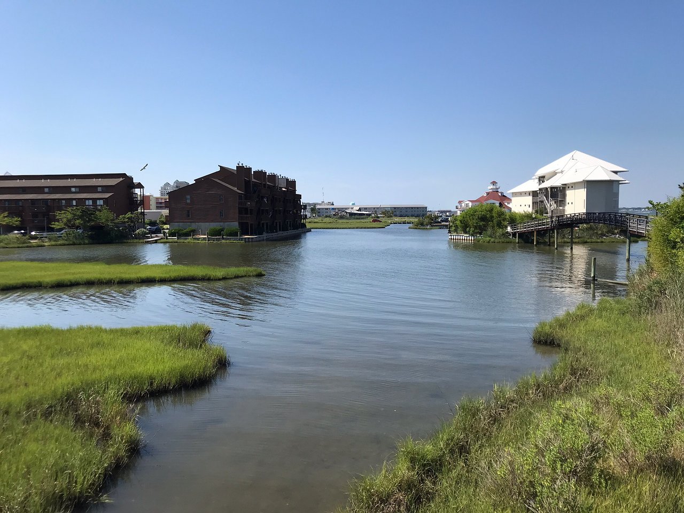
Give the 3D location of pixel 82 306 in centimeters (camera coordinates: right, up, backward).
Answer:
(-1137, -221, -2092)

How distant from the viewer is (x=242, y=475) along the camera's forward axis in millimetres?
7273

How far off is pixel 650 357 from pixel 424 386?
4994mm

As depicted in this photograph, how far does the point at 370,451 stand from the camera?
7.96 metres

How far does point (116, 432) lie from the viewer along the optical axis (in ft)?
25.7

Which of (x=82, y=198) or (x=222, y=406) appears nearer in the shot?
(x=222, y=406)

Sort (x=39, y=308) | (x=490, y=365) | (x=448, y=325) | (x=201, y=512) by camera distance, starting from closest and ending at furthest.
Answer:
(x=201, y=512), (x=490, y=365), (x=448, y=325), (x=39, y=308)

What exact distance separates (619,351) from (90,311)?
1920cm

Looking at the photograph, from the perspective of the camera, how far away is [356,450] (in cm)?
802

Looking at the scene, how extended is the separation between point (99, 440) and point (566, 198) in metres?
67.9

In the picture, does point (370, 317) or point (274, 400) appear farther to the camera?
point (370, 317)

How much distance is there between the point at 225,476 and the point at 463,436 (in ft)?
12.1

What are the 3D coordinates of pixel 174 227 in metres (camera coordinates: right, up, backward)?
(-24.10, 4.19, -68.69)

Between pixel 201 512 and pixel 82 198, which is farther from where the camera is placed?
pixel 82 198

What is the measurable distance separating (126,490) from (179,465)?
0.88m

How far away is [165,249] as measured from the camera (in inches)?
2056

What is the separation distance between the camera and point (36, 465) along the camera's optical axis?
6.41m

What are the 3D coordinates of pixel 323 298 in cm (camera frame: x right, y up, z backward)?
(-93, -206, -2339)

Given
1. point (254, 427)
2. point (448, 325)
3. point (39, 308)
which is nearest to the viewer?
point (254, 427)

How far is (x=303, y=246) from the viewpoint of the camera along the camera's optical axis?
2392 inches

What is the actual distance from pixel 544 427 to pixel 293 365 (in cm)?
778

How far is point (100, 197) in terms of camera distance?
234 feet

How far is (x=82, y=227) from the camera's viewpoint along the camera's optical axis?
62.7m
